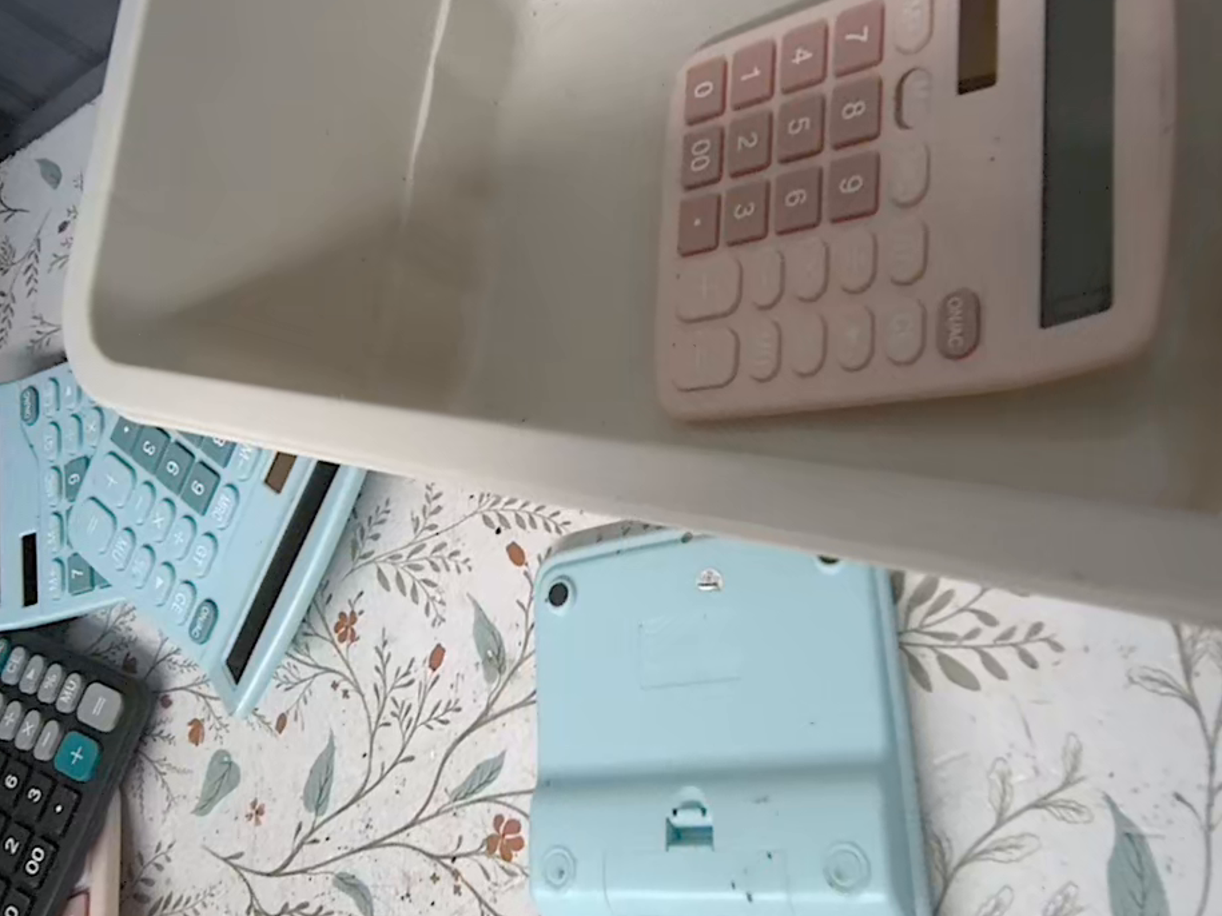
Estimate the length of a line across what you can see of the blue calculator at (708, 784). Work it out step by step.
Actual size ≈ 11.8 cm
Edge pixels: (537, 784), (919, 784)
Size in pixels = 919 - 537 = 382 px
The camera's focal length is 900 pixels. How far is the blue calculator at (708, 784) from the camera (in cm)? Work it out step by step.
Depth = focal length · actual size / size in pixels = 900 · 11.8 / 382 = 27.8 cm
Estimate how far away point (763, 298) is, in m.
0.278
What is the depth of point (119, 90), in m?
0.240
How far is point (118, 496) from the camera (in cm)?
40.5
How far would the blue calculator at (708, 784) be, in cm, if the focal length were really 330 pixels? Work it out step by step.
Depth = focal length · actual size / size in pixels = 330 · 11.8 / 382 = 10.2 cm
